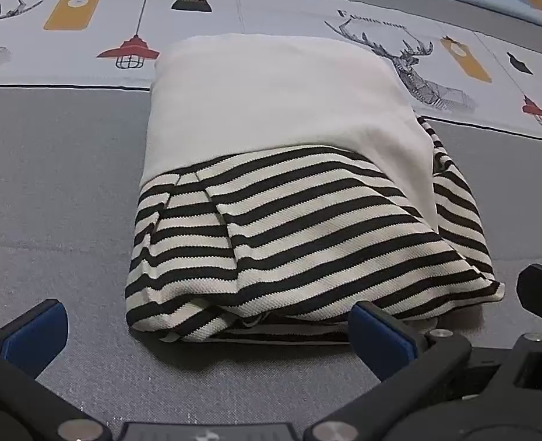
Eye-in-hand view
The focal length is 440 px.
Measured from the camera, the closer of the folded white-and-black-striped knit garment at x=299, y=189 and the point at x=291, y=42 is the folded white-and-black-striped knit garment at x=299, y=189.
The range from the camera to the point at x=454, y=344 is nine centimetres.
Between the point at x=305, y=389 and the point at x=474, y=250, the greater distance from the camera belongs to the point at x=474, y=250.
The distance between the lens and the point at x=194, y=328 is twenty-three centimetres.
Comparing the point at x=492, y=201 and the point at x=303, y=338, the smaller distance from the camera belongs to the point at x=303, y=338.
